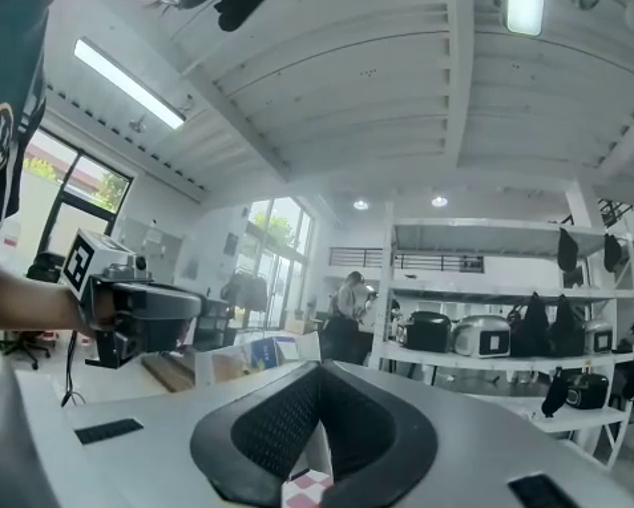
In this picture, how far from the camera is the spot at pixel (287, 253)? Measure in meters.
around 5.847 m
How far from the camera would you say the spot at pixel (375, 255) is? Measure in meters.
around 6.298 m
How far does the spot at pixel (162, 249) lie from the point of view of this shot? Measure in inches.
around 91.9 in
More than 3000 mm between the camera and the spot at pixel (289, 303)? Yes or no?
yes
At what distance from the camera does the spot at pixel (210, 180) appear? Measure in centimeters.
around 299.1 cm
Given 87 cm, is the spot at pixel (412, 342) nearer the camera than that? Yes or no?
no
